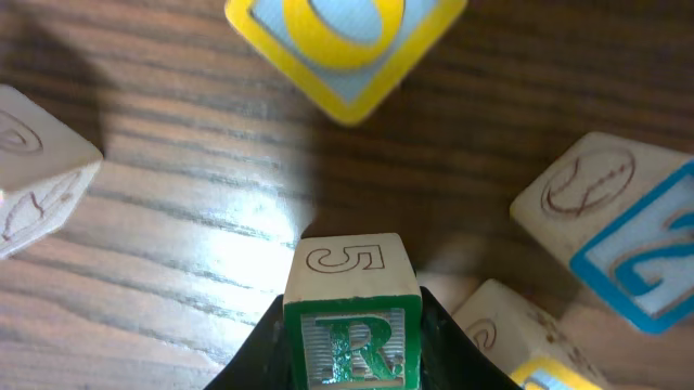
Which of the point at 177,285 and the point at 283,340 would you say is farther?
the point at 177,285

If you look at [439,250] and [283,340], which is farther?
[439,250]

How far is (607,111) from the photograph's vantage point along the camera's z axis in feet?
0.293

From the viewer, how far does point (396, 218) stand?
0.101 m

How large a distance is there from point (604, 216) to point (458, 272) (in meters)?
0.045

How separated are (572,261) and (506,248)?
0.033 metres

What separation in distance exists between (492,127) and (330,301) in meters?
0.060

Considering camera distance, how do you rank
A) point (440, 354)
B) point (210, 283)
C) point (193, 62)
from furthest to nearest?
point (210, 283) → point (193, 62) → point (440, 354)

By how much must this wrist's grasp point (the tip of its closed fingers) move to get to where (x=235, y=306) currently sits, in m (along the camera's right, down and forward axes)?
(-0.034, 0.001, 0.017)

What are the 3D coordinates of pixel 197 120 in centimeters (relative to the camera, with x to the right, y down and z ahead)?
(-3.8, -1.9, 9.3)

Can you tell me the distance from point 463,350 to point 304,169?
0.058m

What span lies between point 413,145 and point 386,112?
12 mm

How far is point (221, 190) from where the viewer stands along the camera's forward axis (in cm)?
9.9

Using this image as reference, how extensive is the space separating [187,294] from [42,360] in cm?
6.2

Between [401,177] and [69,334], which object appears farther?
[69,334]

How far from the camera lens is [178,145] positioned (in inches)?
3.75

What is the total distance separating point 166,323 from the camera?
4.55 inches

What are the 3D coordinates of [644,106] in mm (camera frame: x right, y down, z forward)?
(77, -22, 89)

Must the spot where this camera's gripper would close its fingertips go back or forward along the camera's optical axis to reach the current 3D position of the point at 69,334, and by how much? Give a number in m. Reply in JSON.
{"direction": "forward", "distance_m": 0.023}

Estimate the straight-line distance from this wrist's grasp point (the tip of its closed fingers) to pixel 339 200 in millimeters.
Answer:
33

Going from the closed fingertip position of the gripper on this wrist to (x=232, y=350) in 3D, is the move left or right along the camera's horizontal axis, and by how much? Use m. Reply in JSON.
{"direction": "left", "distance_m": 0.037}

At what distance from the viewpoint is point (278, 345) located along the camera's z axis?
68 millimetres

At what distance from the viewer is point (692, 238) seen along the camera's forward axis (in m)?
0.067

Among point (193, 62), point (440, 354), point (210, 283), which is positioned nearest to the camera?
point (440, 354)

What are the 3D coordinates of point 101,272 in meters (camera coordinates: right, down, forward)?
(-0.076, 0.025, 0.110)

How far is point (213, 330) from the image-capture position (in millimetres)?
116

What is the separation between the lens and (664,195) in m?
0.065
